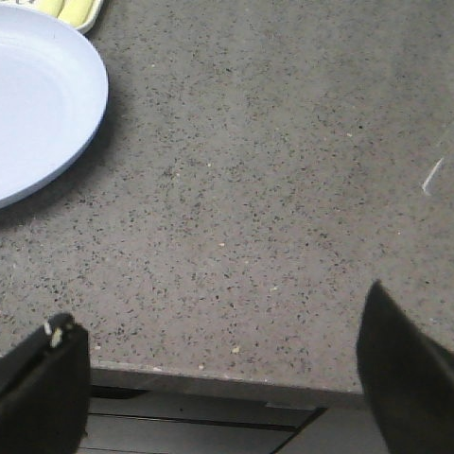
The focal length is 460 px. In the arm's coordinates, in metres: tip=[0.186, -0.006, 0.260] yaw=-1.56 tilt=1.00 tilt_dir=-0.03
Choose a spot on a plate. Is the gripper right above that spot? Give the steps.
Plate: at (10, 87)
Where the gripper would land: below the picture
Gap right in the picture ~ -0.158 m
Gap up in the picture ~ 0.270 m
Picture right, in the arm's axes = (cos(yaw), sin(yaw)) = (cos(-1.56), sin(-1.56)) = (0.011, -1.000)
Picture up, in the arm's axes = (-sin(yaw), cos(yaw)) = (1.000, 0.011)
Move = gap right * picture right + gap up * picture up = -0.158 * (0.011, -1.000) + 0.270 * (1.000, 0.011) = (0.268, 0.161) m
New position = tip + move = (0.186, -0.006) + (0.268, 0.161) = (0.454, 0.155) m
Length of the move = sqrt(0.268**2 + 0.161**2) = 0.313 m
Lined up (within 0.02 m)? 0.313 >= 0.02, so no
